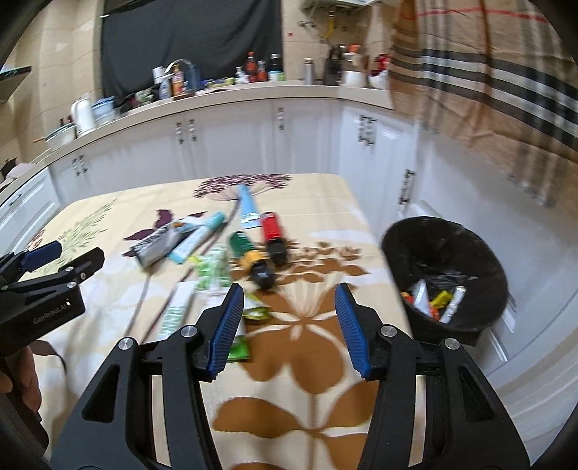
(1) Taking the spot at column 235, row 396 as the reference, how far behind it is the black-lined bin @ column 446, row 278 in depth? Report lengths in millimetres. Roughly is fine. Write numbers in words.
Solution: Two hundred seventy-four millimetres.
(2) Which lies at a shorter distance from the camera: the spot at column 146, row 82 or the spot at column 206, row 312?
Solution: The spot at column 206, row 312.
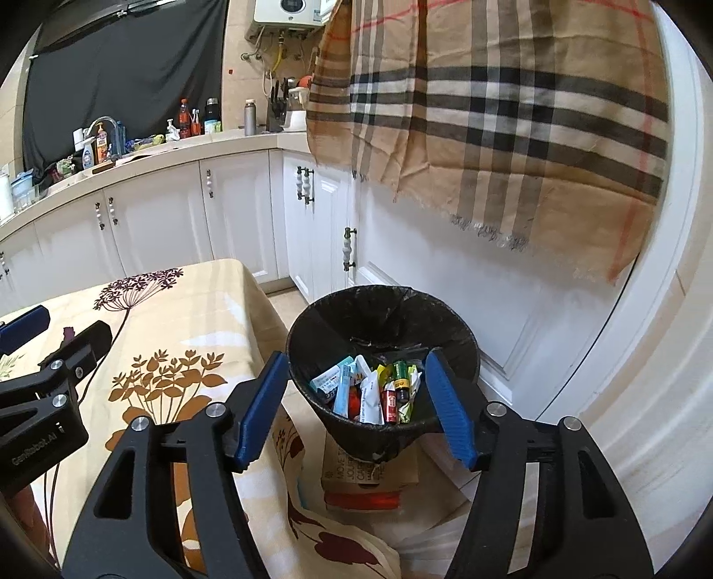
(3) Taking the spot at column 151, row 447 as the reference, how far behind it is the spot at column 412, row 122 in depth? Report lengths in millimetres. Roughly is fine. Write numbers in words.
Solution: Two hundred seventy-seven millimetres.
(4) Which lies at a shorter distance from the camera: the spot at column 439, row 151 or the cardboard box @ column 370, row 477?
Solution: The spot at column 439, row 151.
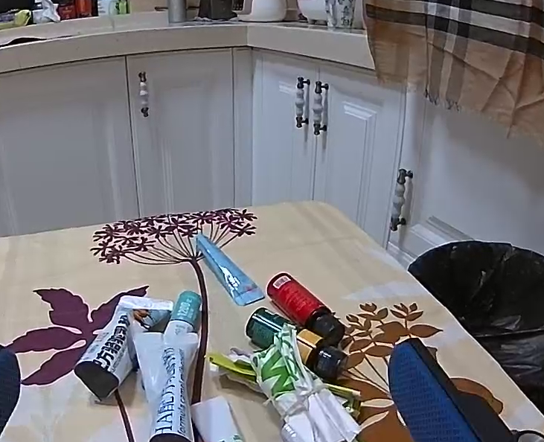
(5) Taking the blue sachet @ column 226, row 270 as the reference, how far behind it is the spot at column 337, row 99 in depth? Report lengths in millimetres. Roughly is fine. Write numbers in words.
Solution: Five hundred sixty-nine millimetres.
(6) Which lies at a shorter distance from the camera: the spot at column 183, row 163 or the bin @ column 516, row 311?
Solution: The bin @ column 516, row 311.
